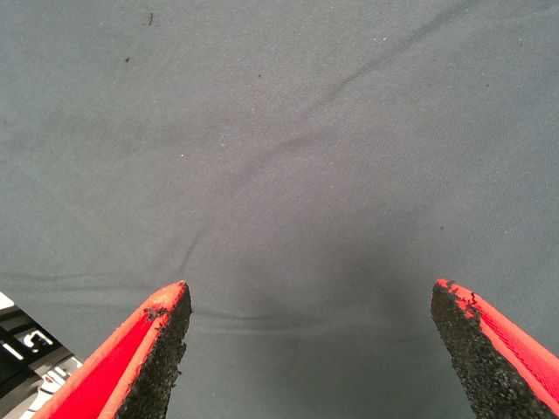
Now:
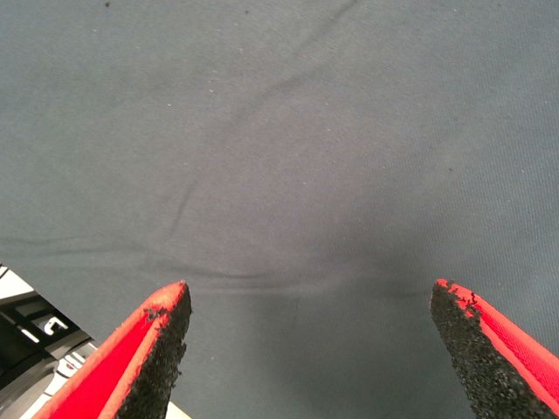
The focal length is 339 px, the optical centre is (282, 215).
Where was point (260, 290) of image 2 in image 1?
[262, 331]
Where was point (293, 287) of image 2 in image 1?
[294, 330]
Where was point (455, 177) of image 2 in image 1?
[446, 235]
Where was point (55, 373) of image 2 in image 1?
[39, 391]
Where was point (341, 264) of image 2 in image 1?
[339, 309]
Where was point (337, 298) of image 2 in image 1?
[334, 341]
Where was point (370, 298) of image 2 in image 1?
[365, 342]
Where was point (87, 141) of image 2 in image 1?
[100, 185]
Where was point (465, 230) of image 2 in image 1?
hidden
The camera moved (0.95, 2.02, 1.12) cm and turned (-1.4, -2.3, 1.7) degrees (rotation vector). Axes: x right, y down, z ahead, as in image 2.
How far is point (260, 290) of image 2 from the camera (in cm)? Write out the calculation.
In image 1: (262, 331)
Lens distortion: small
With the camera's turn undone = (262, 331) rotated by (1.4, 2.3, -1.7) degrees = (279, 322)
Disparity in y = 322 - 290 = 32 px
Pixels from centre = 322 - 215 = 107 px
Depth = (focal length * move down - pixels from centre * move ahead) / disparity = (339 * 2.02 - 107 * 1.12) / 32 = (684.78 - 119.84) / 32 = 564.94 / 32 = 17.7 cm
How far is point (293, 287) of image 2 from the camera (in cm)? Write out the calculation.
In image 1: (294, 330)
Lens distortion: small
With the camera's turn undone = (294, 330) rotated by (1.4, 2.3, -1.7) degrees = (311, 320)
Disparity in y = 320 - 287 = 33 px
Pixels from centre = 320 - 215 = 105 px
Depth = (focal length * move down - pixels from centre * move ahead) / disparity = (339 * 2.02 - 105 * 1.12) / 33 = (684.78 - 117.6) / 33 = 567.18 / 33 = 17.2 cm
